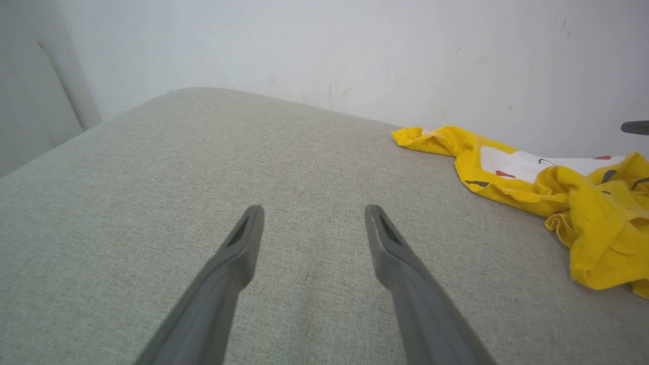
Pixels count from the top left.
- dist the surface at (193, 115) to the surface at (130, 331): 284mm
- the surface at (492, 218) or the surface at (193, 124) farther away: the surface at (193, 124)
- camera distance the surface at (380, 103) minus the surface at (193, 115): 225mm
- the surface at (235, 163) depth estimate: 264mm
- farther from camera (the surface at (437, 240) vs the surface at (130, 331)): the surface at (437, 240)
